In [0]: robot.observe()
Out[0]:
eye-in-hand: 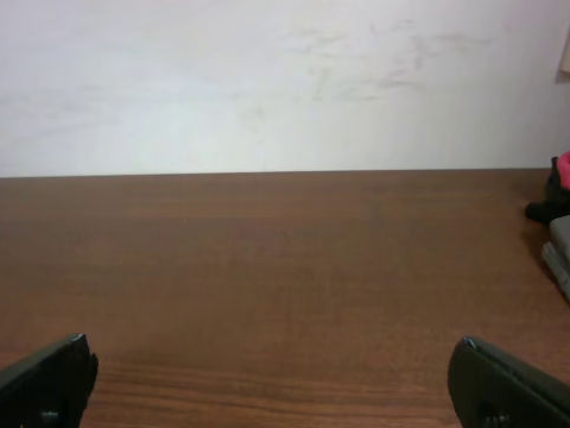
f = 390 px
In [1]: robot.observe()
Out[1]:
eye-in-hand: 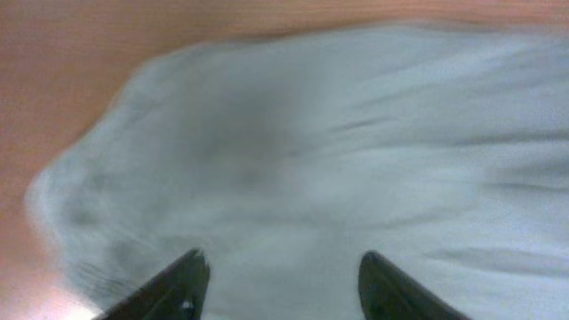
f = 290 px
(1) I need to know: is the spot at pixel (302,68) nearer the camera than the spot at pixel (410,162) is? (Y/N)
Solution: N.
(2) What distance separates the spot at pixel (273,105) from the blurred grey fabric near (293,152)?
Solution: 4.2 centimetres.
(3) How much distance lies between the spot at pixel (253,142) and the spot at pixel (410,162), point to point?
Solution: 11.4 centimetres.
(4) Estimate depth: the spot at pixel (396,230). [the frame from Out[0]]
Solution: 46.8 centimetres.
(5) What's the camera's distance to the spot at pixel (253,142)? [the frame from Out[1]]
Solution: 22.7 centimetres.
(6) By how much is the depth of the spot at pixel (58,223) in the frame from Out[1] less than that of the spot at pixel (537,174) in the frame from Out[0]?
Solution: 31.6 centimetres.
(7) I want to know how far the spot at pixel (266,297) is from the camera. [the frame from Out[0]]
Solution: 37.2 centimetres.
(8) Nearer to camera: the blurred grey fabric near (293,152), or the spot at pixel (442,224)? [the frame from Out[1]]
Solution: The spot at pixel (442,224).
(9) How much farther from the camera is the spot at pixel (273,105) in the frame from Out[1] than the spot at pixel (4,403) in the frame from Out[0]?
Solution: 16.5 centimetres.
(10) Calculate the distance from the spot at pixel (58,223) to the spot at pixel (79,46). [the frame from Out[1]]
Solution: 18.2 centimetres.
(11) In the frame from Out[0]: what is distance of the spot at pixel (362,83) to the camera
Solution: 56.0 centimetres.
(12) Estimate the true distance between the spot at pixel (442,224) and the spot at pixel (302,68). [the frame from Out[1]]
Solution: 14.7 centimetres.
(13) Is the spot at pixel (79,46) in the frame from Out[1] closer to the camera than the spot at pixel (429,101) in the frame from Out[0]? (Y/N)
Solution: Y.
